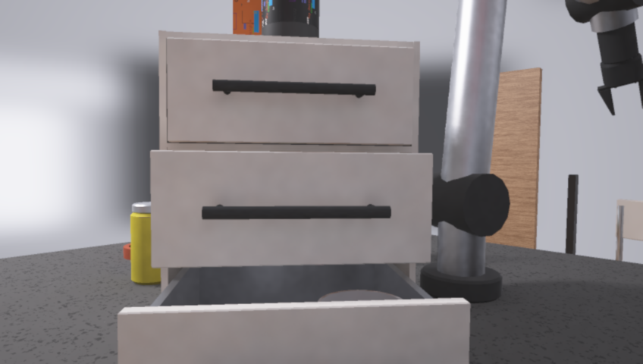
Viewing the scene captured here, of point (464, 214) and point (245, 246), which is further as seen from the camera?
point (464, 214)

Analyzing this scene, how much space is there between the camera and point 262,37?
446 millimetres

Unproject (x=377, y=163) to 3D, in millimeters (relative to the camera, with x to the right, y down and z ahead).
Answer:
(52, -17, 391)

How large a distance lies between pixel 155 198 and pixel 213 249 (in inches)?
2.68

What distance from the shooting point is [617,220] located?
6.861ft

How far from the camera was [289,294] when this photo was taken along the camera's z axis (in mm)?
572

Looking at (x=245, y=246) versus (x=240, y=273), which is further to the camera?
(x=240, y=273)

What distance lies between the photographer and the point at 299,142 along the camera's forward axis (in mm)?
444

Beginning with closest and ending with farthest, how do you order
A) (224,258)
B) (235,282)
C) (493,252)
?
(224,258) → (235,282) → (493,252)

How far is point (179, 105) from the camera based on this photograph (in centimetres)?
42.8

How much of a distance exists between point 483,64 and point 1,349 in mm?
754

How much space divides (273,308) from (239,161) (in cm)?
13.7

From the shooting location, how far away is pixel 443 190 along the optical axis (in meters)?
0.685

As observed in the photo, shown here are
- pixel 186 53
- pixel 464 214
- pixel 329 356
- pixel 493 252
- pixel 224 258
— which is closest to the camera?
pixel 329 356

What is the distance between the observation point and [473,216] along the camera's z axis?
65.1 centimetres

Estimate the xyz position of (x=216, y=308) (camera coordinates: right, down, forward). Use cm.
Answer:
(-7.5, 9.1, 30.3)

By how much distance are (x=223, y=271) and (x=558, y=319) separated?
46.9 centimetres

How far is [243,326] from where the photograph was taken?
0.991ft

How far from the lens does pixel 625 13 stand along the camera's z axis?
785 millimetres

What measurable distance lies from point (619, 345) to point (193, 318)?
0.507 meters

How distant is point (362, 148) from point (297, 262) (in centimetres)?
15.0

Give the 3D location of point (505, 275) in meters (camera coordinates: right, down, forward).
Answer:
(0.357, 0.182, 0.821)
